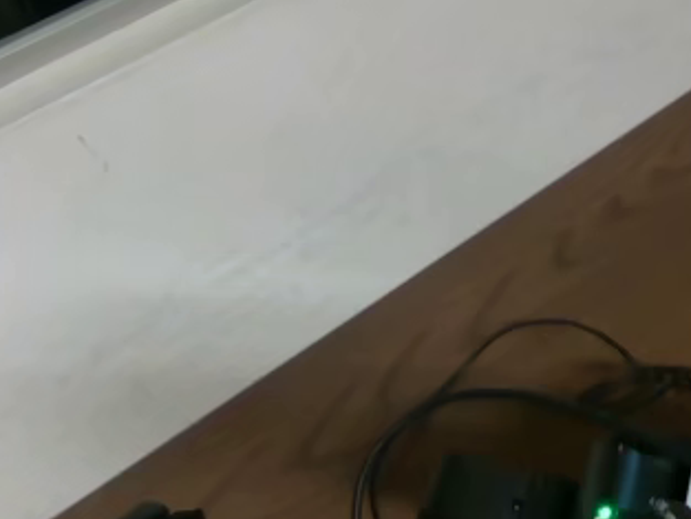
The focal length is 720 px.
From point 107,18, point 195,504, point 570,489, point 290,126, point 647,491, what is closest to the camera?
point 647,491

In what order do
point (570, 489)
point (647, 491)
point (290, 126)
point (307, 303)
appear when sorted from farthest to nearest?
point (307, 303) → point (290, 126) → point (570, 489) → point (647, 491)

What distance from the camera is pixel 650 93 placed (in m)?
0.824

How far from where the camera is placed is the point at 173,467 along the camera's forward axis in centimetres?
69.0

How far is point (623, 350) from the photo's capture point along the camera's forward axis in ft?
2.151

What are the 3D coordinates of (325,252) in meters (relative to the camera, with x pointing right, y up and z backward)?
(-0.017, 0.006, -0.681)

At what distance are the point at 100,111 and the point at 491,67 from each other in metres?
0.350

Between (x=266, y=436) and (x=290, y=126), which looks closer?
(x=290, y=126)

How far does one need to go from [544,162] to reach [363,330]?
0.275 m

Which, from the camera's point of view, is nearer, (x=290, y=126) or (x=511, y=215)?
(x=290, y=126)

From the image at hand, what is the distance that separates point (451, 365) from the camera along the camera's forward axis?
2.263 feet

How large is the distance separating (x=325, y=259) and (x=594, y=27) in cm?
35.5

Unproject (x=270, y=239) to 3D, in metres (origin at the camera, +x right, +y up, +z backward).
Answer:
(-0.064, 0.017, -0.635)

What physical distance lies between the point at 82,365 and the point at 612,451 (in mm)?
439

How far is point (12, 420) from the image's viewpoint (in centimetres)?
59.4

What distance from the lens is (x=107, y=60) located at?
481 millimetres

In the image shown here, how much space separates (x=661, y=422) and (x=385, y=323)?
11.22 inches

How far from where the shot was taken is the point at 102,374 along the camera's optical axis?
0.618 metres

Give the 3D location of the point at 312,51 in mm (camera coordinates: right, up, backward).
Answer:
(-24, 156, -552)

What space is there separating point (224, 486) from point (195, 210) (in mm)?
262

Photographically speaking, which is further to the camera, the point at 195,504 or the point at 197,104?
the point at 195,504

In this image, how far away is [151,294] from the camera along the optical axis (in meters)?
0.599

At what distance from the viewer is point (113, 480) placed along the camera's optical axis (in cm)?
69.4
